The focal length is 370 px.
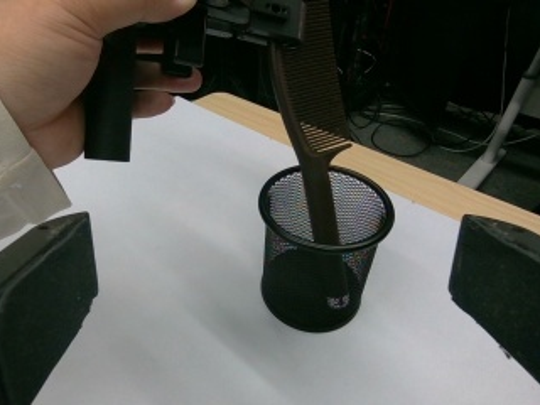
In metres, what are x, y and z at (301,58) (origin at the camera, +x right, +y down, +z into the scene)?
(0.020, -0.093, 0.237)

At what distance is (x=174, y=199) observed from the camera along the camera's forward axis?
39.8cm

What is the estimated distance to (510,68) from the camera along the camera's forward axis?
5.151 ft

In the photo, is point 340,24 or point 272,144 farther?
point 340,24

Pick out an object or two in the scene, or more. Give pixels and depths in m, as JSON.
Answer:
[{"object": "cup", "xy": [324, 253], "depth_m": 0.223}]

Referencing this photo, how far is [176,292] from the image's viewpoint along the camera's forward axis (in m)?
0.306

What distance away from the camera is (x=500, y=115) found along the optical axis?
1.746 metres

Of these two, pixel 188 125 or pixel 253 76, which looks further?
pixel 253 76

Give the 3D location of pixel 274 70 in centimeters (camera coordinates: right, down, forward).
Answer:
(0.2, -8.3, 23.0)

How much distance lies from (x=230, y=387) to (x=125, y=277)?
134 mm

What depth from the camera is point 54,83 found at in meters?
0.150

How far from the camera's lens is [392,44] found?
73.22 inches

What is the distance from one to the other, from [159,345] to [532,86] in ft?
5.163

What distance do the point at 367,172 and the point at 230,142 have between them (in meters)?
0.183

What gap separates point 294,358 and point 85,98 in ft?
0.719

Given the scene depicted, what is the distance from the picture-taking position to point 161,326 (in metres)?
0.281

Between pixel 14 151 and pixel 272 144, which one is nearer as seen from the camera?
pixel 14 151

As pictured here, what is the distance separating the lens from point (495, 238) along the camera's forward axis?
2.96 inches
